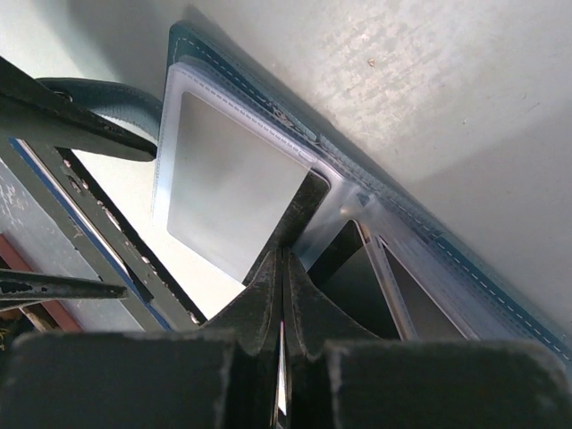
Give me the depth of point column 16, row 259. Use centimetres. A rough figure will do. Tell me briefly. It's about 58 cm away.
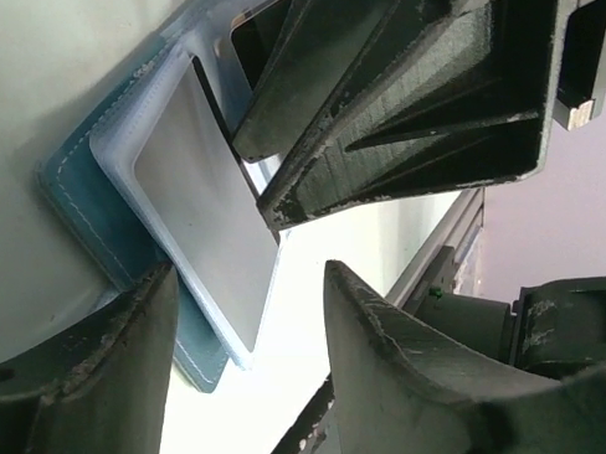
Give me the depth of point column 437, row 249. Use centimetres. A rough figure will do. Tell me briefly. It's about 49 cm away.
